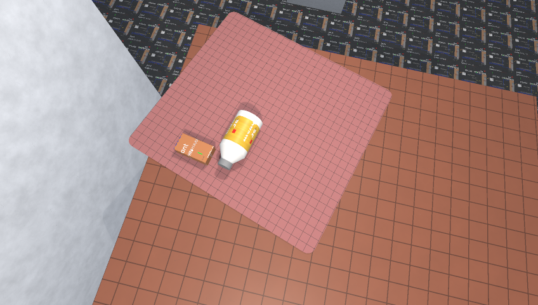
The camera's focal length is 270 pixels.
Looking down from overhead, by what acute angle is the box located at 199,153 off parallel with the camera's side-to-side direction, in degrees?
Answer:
23°
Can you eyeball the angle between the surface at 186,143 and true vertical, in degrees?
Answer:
90°
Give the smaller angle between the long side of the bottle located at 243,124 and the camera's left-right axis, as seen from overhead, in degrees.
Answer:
64°
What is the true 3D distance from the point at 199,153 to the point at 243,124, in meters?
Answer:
0.12 m
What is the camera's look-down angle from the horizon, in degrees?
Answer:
73°
